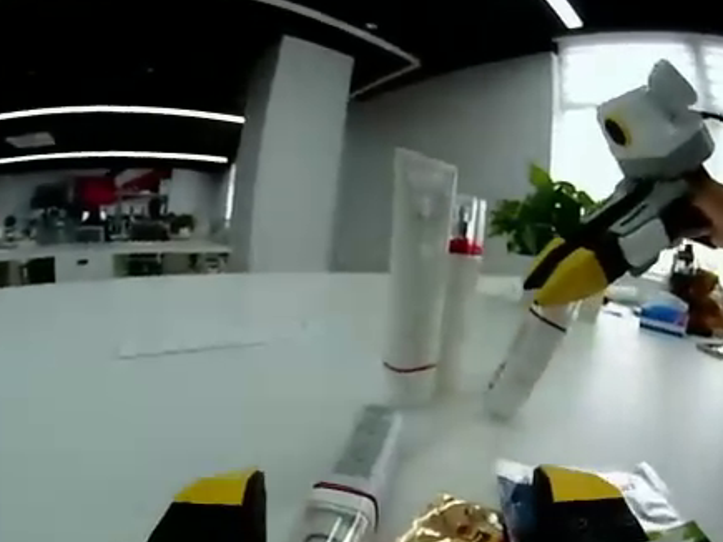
Operator: Which way should the camera pan to push the green packet seen at <645, 494> further from the centre of the view, left or right?
a. right
b. left
Robot: b.
Operator: Which is nearer the right edge of the frame, the tall white tube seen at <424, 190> or the green packet seen at <645, 494>?
a. the tall white tube
b. the green packet
Robot: b.
Operator: Assuming they are the same real size, which would fill less of this camera's frame, the green packet seen at <645, 494> or the tall white tube?
a. the tall white tube
b. the green packet
Robot: a.
Operator: If you index the photo as a matrix with rows counted from the top, does the green packet seen at <645, 494> sit in a later row than the tall white tube?
a. yes
b. no
Robot: a.
Operator: Suppose the green packet seen at <645, 494> were placed in the tall white tube's spot. Would it appear larger in the camera image than it does now?
a. no
b. yes
Robot: a.
